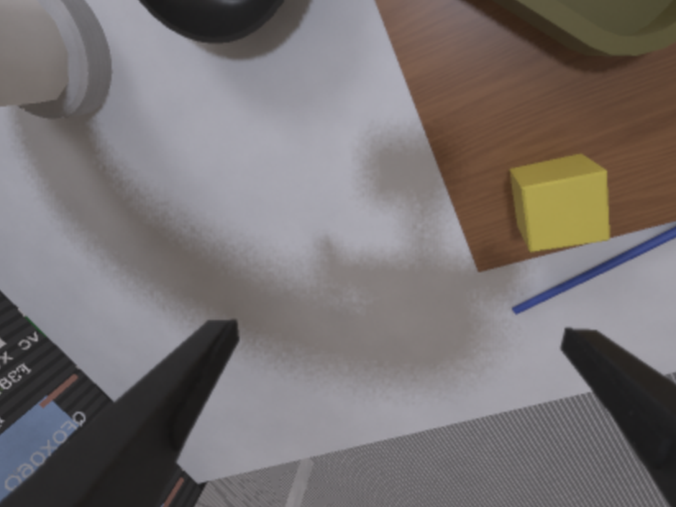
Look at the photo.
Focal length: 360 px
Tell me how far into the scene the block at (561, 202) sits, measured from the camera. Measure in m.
0.176 meters
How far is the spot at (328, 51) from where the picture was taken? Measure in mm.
206 millimeters
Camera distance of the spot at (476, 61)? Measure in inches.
7.4 inches
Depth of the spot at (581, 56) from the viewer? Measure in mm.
175 millimeters
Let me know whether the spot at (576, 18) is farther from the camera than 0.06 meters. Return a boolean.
true
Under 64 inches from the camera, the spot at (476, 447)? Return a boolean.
true
